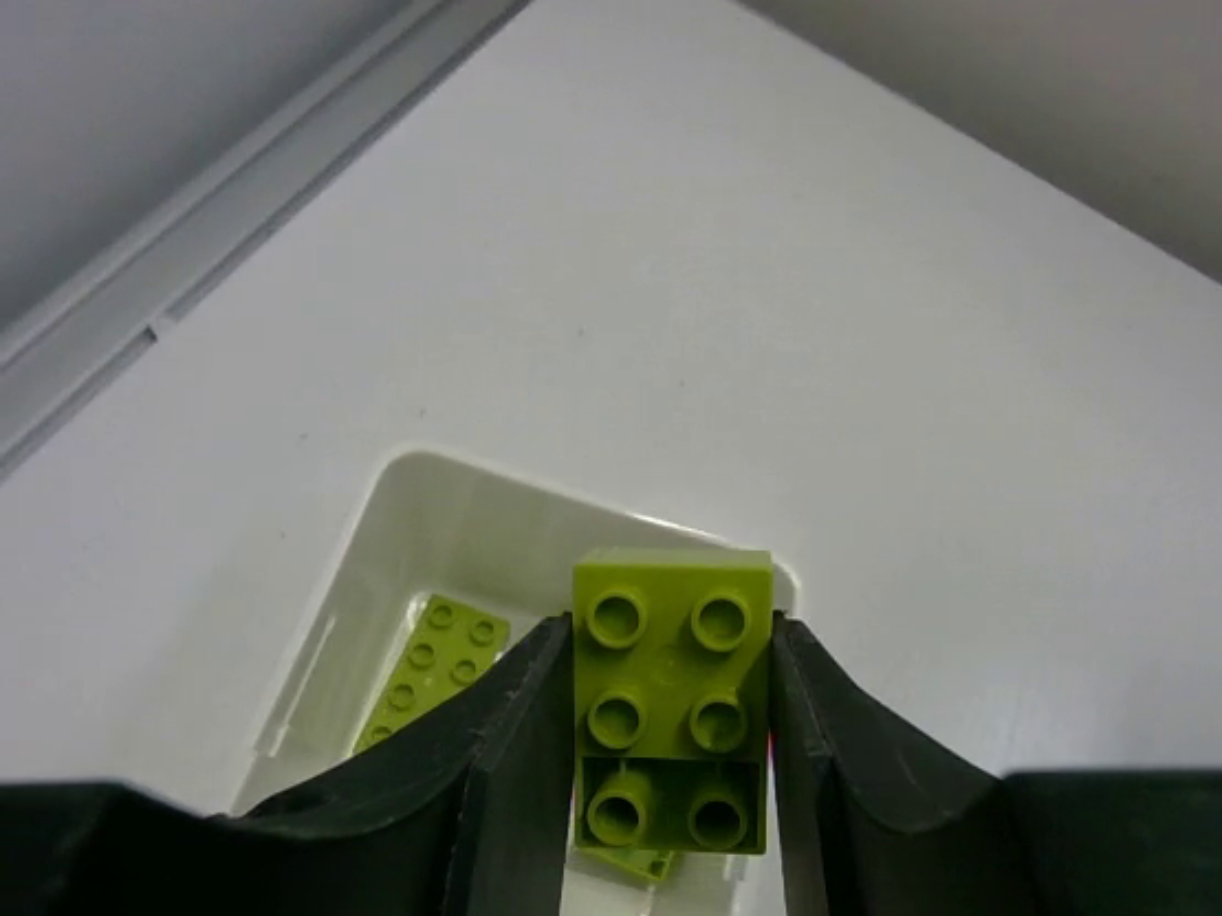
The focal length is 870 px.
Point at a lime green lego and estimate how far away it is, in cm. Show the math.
Position in the image: (672, 626)
Edges: (665, 848), (673, 551)
Apparent size = √((673 - 665)² + (848 - 551)²) = 297 px
Actual size ≈ 4.9 cm
Depth = focal length · actual size / apparent size = 870 · 4.9 / 297 = 14.4 cm
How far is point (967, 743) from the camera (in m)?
0.375
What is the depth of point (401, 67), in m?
0.454
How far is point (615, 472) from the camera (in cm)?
38.6
